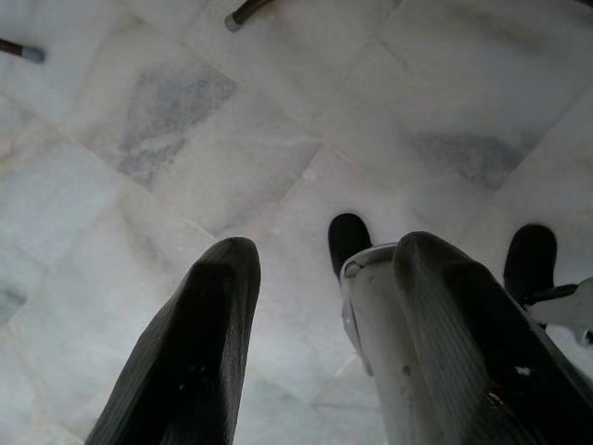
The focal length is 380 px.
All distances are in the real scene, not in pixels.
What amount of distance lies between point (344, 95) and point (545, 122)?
0.334 meters

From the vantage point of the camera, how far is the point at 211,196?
664 millimetres

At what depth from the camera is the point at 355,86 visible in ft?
2.090

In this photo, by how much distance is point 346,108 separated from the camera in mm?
639

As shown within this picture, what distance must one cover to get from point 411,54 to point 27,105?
0.693 metres

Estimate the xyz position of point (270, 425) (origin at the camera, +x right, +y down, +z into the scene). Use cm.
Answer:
(-5.2, 35.9, 67.2)

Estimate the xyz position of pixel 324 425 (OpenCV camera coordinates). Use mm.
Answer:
(45, 356, 664)

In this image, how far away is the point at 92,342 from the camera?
0.696 m

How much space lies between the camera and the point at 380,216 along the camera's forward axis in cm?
64.1

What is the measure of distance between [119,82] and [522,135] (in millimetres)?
701

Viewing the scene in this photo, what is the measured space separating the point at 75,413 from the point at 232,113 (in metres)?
0.627

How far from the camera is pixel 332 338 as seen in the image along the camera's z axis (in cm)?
65.5

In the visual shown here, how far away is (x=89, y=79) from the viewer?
68.0 centimetres

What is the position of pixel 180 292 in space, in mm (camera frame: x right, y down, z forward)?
(-27, 16, 85)

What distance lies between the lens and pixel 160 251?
67.5 cm

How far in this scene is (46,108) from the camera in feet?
2.261

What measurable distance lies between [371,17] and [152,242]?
0.541m

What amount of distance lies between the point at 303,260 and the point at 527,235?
37.2 cm
